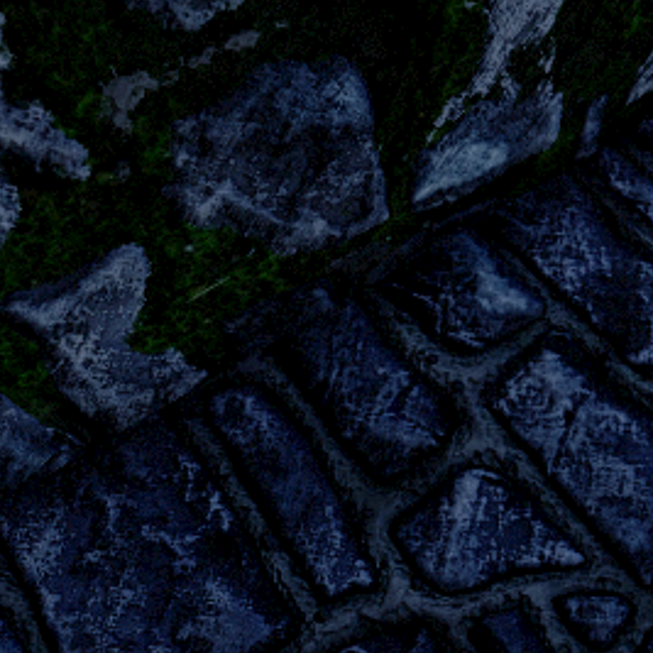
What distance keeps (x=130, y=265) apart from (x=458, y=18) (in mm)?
944

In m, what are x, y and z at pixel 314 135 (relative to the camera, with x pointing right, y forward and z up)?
(-0.01, 1.94, 0.42)

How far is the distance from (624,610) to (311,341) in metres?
1.17

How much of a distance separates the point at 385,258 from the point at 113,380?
0.84m

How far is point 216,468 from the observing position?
85.7 inches

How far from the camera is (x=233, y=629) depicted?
1.91 m

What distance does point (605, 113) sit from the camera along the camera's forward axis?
2.52 meters

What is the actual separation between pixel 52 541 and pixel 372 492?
829 millimetres

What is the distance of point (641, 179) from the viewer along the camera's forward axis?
8.37ft

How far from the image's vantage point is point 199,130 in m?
1.76

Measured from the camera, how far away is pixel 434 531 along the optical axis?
6.47 feet

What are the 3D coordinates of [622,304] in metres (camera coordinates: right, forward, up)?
(0.90, 2.29, 0.07)

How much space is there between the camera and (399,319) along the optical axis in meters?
2.37

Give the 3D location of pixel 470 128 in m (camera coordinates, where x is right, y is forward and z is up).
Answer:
(0.41, 2.21, 0.53)

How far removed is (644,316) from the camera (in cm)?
225

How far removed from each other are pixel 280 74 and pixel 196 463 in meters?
1.02

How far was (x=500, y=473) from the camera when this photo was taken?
6.68ft
